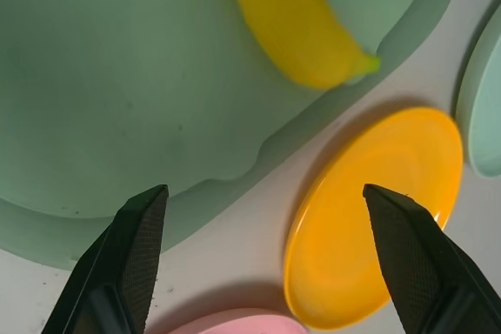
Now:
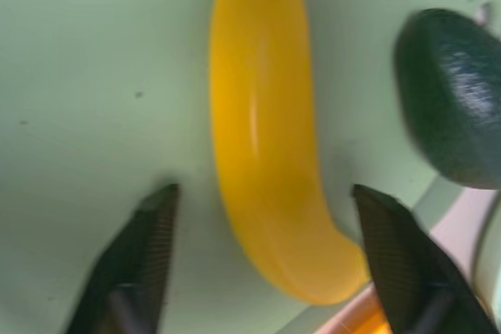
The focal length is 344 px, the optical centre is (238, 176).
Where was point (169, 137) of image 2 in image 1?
out of view
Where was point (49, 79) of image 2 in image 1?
out of view
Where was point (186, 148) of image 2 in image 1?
out of view
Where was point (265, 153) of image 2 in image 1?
out of view
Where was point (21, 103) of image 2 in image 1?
out of view
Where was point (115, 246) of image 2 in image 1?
on the gripper
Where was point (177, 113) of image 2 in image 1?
out of view
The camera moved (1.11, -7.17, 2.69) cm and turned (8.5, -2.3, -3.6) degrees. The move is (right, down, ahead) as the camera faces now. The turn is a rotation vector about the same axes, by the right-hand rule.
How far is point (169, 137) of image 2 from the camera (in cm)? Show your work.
Match in image 1: out of view, so can't triangulate
Depth by eye ≈ 12.5 cm
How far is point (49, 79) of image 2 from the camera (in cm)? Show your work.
Match in image 1: out of view, so can't triangulate
Depth by eye ≈ 10.4 cm
